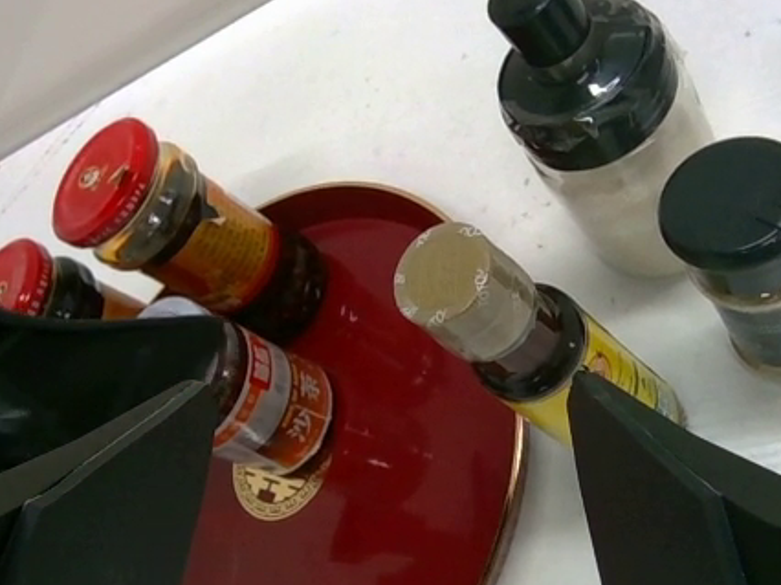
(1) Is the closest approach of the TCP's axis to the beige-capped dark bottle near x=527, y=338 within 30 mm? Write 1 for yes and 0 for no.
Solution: 0
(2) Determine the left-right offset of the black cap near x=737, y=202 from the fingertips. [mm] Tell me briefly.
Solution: From here, 93 mm to the right.
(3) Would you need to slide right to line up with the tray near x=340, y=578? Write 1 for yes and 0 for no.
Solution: 0
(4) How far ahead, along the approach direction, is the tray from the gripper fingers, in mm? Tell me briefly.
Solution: 35 mm or so.
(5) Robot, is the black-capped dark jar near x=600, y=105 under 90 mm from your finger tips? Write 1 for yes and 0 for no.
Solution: 0
